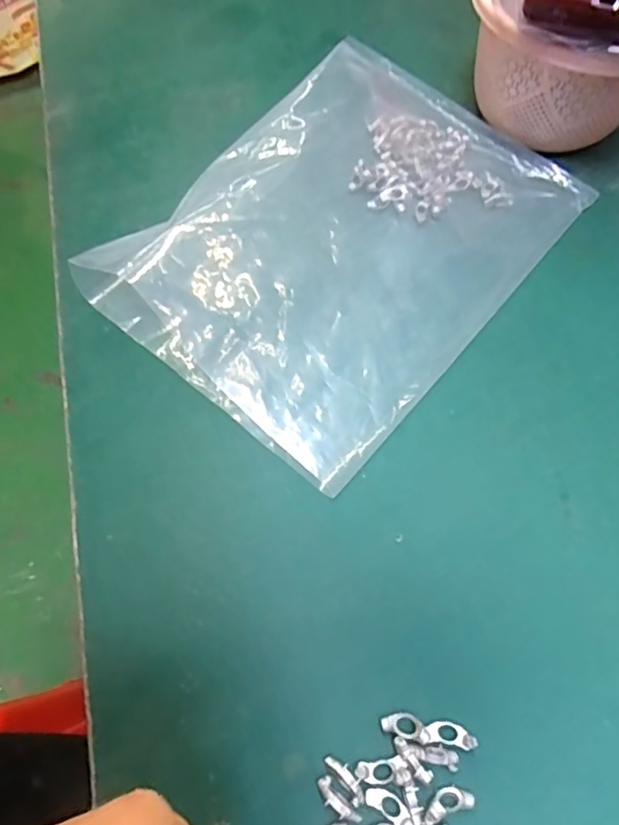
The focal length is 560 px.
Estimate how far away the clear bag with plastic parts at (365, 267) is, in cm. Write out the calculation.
Endpoints: (453, 99), (198, 391)
Real size ≈ 24.1 cm
Size in the image = √((453 - 198)² + (391 - 99)²) = 388 px
Distance from the camera = focal length · real size / size in the image = 560 · 24.1 / 388 = 34.8 cm
